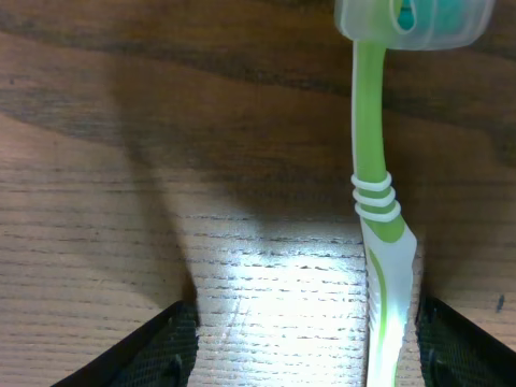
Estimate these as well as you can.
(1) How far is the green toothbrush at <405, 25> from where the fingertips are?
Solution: 2.9 in
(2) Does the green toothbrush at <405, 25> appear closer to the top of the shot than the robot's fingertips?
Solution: yes
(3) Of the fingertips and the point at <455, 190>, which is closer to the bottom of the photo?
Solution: the fingertips
